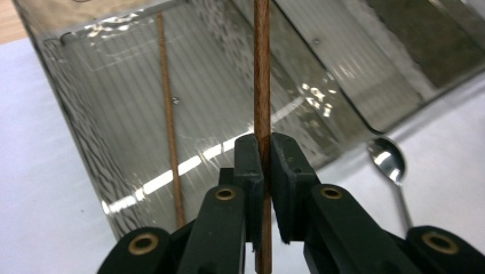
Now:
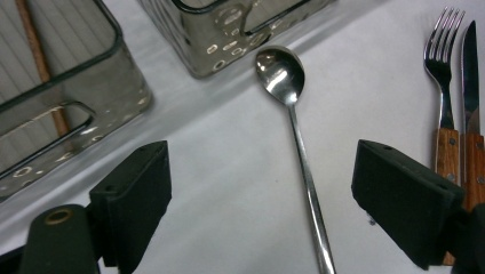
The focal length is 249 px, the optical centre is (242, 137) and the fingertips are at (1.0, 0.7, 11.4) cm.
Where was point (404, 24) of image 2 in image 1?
[472, 125]
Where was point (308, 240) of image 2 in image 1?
out of view
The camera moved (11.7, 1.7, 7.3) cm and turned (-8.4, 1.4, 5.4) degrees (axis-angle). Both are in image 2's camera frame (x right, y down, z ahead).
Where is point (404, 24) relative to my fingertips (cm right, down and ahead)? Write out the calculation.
Match in image 1: (472, 125)
Lens distortion: small
Without the rotation = (472, 125) rotated by (8.4, -1.4, -5.4) degrees = (462, 67)
Disparity in x = 462 − 404 = 58 px
Pixels from centre = 462 − 242 = 220 px
Depth = (focal length × move right − pixels from centre × move ahead) / disparity = (249 × 11.7 − 220 × 7.3) / 58 = (2913.3 − 1606) / 58 = 1307.3 / 58 = 22.5 cm
Right of the camera ≈ 14.8 cm
Down from the camera ≈ -10.3 cm
From the fingertips = (right, down, depth) − fingertips = (14.8, -10.3, 22.5) − (1.0, 0.7, 11.4) = (13.8, -11.0, 11.1) cm
Between the fingers? no
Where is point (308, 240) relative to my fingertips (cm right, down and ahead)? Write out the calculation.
Match in image 1: out of view, so can't triangulate
Depth by eye ≈ 17.1 cm
Right of the camera = (x − centre x) × depth / focal length = (308 − 242) × 17.1 / 249 = 4.5 cm
Down from the camera = (y − centre y) × depth / focal length = (240 − 137) × 17.1 / 249 = 7.1 cm
From the fingertips = (right, down, depth) − fingertips = (4.5, 7.1, 17.1) − (1.0, 0.7, 11.4) = (3.5, 6.4, 5.7) cm
Between the fingers? no
